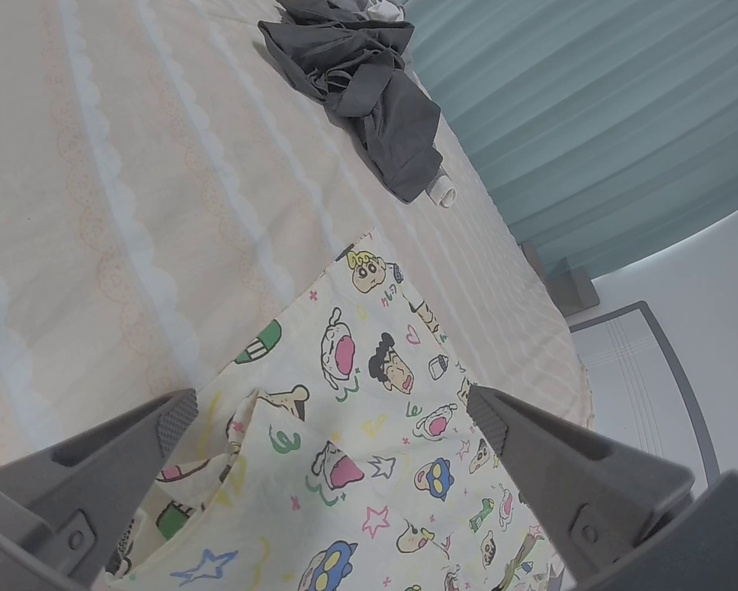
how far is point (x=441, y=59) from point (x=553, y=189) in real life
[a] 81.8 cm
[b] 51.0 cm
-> a
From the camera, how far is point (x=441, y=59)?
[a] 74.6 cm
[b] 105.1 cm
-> b
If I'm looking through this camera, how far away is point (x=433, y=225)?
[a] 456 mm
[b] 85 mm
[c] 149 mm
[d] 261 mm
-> a
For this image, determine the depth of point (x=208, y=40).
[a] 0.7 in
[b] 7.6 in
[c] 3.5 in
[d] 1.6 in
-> b
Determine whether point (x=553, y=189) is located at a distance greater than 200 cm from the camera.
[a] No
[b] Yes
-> a
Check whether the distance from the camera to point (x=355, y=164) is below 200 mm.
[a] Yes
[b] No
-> b
